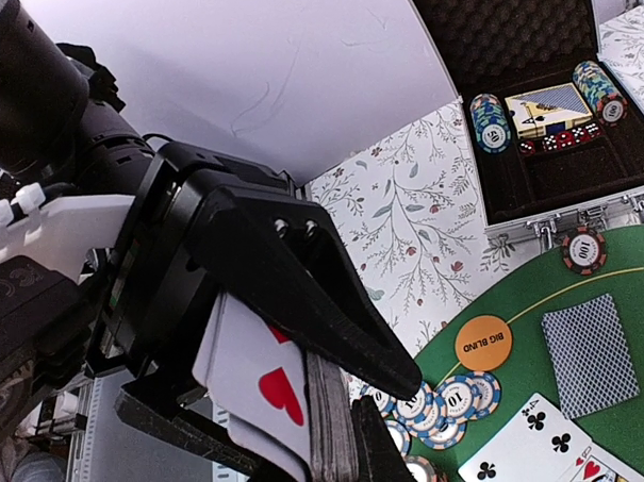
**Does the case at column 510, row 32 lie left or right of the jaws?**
Right for the case at column 510, row 32.

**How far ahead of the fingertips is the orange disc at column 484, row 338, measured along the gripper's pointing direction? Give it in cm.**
About 14.1cm, forward only.

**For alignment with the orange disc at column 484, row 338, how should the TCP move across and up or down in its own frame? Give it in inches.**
It's 5.1in right and 4.4in down.

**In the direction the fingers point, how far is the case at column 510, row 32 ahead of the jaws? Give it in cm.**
Approx. 33.8cm.

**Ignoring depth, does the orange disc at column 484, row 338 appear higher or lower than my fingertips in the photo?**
In the photo, the orange disc at column 484, row 338 appears higher than the fingertips.

